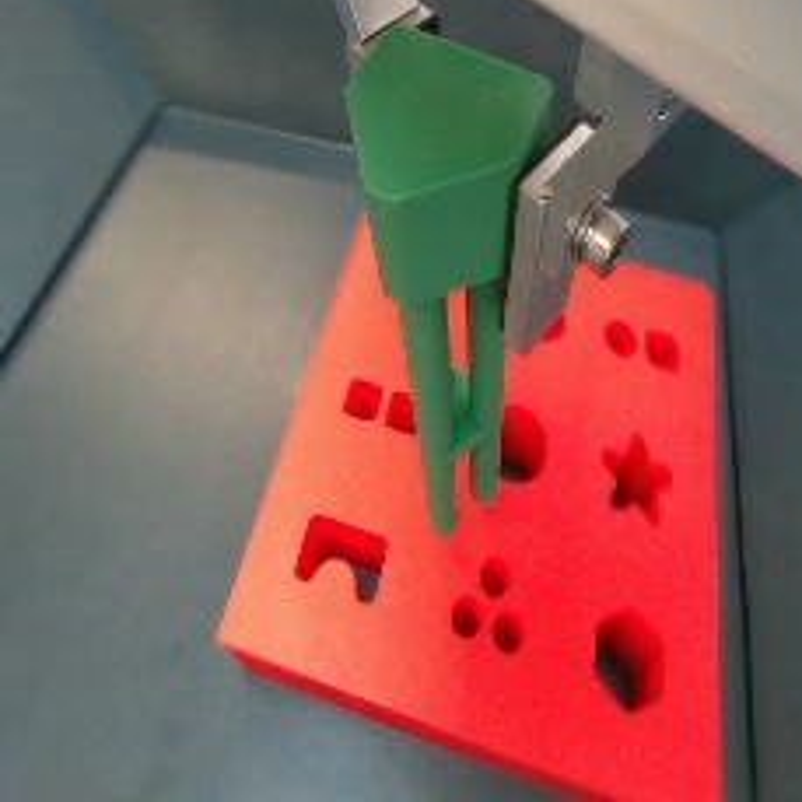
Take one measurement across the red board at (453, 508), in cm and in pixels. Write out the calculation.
Physical size ≈ 23.2 cm
Edges: (270, 483), (717, 545)
Size in the image = √((717 − 270)² + (545 − 483)²) = 451 px
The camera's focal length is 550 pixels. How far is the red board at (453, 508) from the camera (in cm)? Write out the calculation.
Depth = focal length × physical size / size in the image = 550 × 23.2 / 451 = 28.3 cm
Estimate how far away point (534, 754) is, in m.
0.24
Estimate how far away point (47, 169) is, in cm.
41.3
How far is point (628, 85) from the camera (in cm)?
10.0
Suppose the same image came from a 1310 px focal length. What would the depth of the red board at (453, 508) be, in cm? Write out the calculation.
Depth = focal length × physical size / size in the image = 1310 × 23.2 / 451 = 67.4 cm
